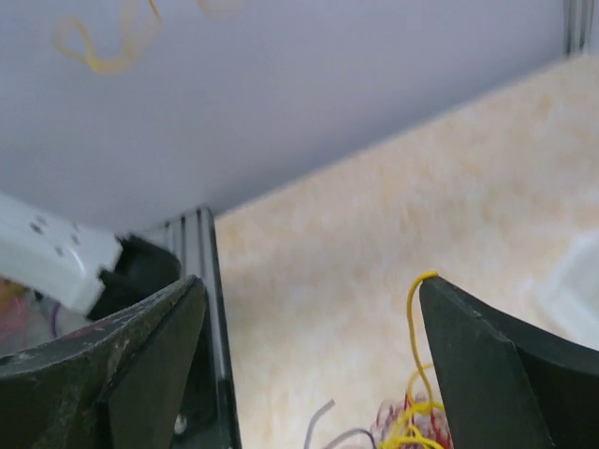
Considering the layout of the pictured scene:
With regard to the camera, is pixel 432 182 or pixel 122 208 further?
pixel 122 208

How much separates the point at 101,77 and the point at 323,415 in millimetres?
530

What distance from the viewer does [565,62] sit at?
663 mm

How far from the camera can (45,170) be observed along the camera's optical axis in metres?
0.633

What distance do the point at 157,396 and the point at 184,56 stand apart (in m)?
0.575

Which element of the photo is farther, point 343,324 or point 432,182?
point 432,182

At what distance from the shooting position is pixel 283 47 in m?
0.610

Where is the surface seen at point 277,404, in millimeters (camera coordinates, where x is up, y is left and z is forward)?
(-172, 21, 385)

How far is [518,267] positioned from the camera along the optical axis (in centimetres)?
39.7

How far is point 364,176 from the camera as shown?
621 mm

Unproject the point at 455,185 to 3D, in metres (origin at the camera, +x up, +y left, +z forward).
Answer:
(0.052, -0.209, 0.529)

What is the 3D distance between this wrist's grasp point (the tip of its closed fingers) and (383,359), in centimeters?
26.4

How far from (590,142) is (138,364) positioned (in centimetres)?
58.8

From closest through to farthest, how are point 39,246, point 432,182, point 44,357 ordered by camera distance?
point 44,357
point 39,246
point 432,182

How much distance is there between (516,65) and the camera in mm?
706

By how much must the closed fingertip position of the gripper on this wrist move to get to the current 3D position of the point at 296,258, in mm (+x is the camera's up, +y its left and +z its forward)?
(-24, 9, 388)

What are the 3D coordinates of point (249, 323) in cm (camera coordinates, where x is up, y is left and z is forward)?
(-11.6, 5.8, 48.0)

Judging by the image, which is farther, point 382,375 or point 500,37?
point 500,37

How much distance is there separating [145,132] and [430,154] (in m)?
0.437

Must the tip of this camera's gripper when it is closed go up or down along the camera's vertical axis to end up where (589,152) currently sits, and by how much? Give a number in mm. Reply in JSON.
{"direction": "up", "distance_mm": 111}

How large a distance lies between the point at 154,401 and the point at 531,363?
3.53 inches

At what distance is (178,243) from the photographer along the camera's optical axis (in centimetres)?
66.5

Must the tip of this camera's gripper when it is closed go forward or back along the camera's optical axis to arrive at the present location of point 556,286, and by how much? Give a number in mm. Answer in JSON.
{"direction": "forward", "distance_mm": 168}

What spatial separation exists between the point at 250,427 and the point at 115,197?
46.0cm

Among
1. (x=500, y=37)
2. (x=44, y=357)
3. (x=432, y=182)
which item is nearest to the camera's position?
(x=44, y=357)

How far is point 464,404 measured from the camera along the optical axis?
104 mm

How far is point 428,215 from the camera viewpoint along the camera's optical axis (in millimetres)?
505
